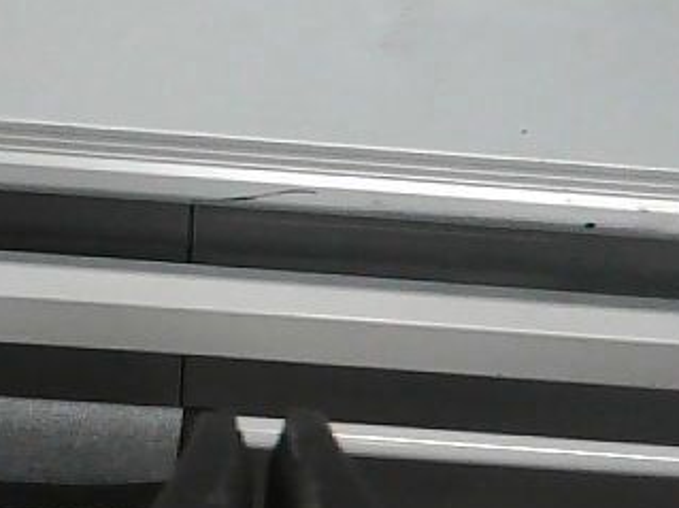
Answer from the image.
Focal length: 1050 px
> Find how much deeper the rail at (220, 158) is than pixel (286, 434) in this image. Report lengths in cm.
16.3
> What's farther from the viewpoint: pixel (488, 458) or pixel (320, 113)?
pixel (488, 458)
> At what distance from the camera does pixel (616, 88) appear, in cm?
26.1
